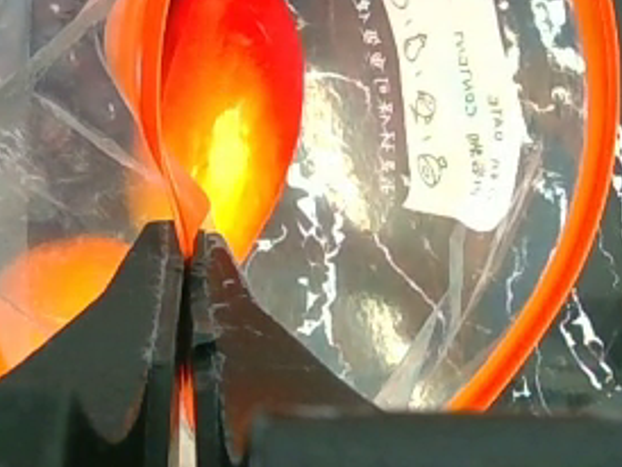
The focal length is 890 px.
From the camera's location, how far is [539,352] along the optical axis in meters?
0.476

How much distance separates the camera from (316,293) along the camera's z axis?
409mm

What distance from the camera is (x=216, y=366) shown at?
0.093 m

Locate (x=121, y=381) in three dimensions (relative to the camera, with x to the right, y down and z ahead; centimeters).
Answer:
(-1.8, 1.4, 8.5)

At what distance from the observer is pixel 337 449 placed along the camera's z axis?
0.035 meters

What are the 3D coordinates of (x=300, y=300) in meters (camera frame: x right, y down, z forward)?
(-0.005, 0.029, 0.405)

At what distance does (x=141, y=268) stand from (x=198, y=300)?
0.014 metres

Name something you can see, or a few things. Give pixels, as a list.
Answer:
- zipper (593, 37)
- zip-top bag (425, 107)

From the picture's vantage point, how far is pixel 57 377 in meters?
0.086

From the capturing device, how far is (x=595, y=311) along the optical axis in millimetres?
491

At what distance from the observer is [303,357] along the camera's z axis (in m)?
0.097

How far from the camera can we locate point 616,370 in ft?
1.638
